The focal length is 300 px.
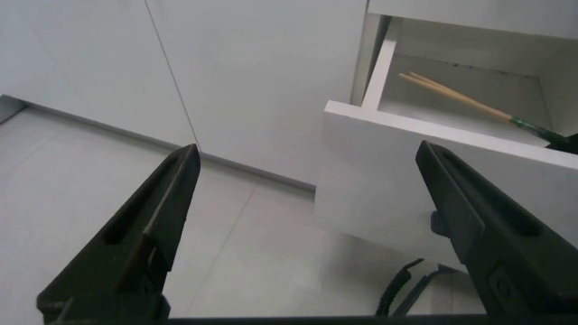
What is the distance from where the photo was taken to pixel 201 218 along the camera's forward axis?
2.552 ft

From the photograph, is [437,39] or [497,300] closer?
[497,300]

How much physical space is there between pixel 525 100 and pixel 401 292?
0.439m

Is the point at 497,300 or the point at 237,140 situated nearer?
the point at 497,300

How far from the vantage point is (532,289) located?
70 millimetres

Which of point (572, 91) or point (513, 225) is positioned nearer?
point (513, 225)

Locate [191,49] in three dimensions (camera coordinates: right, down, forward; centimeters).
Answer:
(-16.3, -20.7, 54.5)

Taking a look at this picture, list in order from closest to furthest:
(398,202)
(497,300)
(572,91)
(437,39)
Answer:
(497,300)
(398,202)
(572,91)
(437,39)

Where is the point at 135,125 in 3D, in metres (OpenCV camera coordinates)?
(-0.385, -0.102, 0.794)

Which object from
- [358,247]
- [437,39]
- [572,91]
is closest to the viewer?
[572,91]

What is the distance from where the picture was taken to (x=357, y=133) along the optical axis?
0.282 m

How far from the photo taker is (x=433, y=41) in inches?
23.57

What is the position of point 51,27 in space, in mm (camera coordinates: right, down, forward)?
(-495, -292, 651)

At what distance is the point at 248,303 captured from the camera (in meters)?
0.638

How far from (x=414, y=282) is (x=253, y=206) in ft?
1.376

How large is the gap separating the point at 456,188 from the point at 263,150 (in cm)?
58.1

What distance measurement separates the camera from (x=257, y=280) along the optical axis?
67.2 centimetres

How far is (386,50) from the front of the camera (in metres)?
0.396

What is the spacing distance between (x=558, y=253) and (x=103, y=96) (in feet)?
2.879

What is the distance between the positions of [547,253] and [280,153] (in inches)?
23.16

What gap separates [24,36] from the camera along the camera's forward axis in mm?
711

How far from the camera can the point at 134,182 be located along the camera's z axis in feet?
2.807

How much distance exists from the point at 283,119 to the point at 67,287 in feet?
1.736
